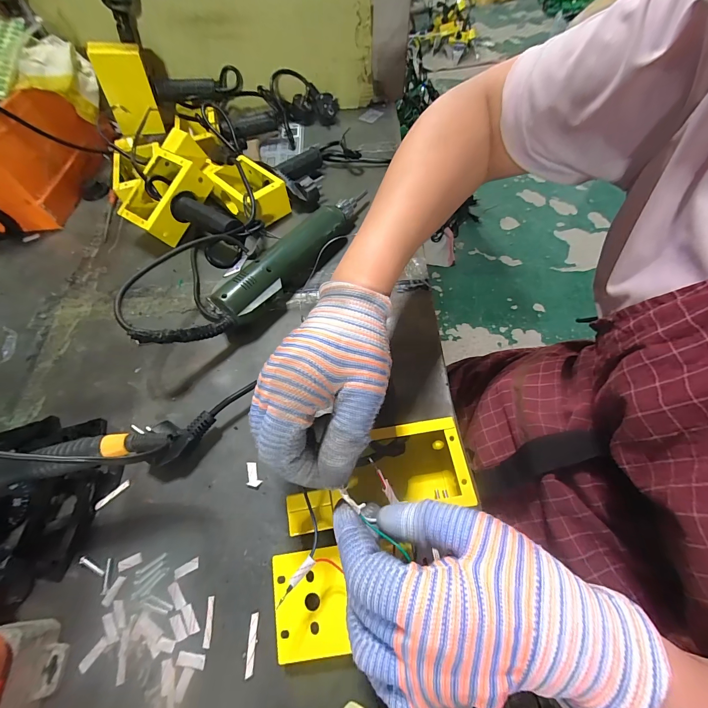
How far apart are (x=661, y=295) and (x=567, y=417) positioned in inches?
5.84

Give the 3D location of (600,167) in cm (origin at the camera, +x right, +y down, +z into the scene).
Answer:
(17.5, -13.2, 23.1)

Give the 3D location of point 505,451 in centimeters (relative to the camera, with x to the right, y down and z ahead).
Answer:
(16.4, 10.6, 35.3)

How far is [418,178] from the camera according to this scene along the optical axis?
0.778 ft

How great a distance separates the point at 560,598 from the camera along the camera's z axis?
145 millimetres

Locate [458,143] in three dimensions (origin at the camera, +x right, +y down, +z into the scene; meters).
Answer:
(0.078, -0.157, 0.243)

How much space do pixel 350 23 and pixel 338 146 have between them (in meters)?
0.171

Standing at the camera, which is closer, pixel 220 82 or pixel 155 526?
pixel 155 526

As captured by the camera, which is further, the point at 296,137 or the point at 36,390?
the point at 296,137

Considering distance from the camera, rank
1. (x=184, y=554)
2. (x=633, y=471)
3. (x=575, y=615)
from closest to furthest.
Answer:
(x=575, y=615)
(x=633, y=471)
(x=184, y=554)

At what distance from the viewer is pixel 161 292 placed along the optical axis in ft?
1.256

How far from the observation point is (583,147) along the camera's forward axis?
0.731 feet

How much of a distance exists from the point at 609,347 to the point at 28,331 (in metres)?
0.569

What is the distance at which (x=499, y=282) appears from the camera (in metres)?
1.344

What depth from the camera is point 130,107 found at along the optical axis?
1.571 feet

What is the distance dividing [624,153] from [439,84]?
2.437m

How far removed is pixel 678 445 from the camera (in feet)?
0.636

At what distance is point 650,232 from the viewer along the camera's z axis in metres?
0.209

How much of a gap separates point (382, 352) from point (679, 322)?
0.171 meters

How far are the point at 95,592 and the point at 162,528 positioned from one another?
0.183ft

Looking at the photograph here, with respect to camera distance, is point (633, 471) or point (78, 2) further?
point (78, 2)

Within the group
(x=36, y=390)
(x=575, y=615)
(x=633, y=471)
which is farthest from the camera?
(x=36, y=390)

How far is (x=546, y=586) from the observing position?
0.147 meters
